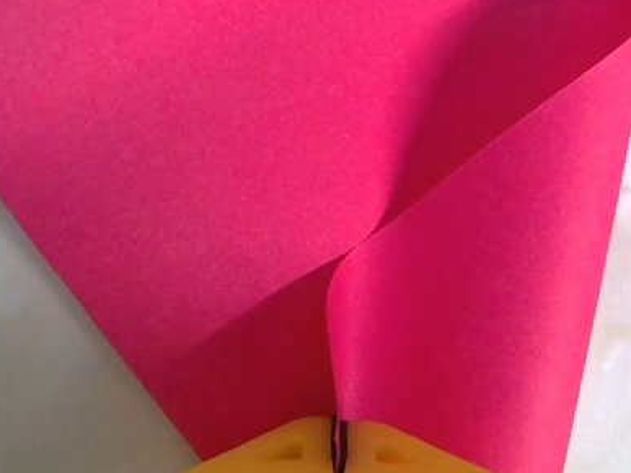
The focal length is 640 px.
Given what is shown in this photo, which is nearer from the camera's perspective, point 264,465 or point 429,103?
point 264,465

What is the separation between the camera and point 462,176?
99 mm

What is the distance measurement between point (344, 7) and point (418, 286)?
4.3cm

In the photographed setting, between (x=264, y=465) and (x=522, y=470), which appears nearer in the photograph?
(x=264, y=465)

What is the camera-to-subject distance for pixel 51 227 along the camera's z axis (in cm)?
8.1

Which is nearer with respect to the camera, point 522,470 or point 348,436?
point 348,436

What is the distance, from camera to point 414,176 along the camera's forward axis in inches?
3.85

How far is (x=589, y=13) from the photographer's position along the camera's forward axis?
10.5cm

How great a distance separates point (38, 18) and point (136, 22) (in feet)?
0.038

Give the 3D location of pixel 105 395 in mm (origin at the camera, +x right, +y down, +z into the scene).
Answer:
(-28, 21, 86)

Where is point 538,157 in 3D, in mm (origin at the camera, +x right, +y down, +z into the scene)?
(36, -13, 101)

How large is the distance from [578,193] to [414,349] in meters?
0.038

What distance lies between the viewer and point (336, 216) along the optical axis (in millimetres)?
94

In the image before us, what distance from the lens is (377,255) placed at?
96 millimetres

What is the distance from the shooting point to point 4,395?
82 mm

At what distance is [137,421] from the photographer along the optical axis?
8.8 centimetres

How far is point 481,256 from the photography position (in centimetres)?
10.0

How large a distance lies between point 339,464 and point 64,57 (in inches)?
2.36

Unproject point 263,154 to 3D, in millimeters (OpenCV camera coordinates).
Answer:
(-7, -11, 89)

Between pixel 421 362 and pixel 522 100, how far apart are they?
0.045 meters

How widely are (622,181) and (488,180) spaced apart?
0.030 m
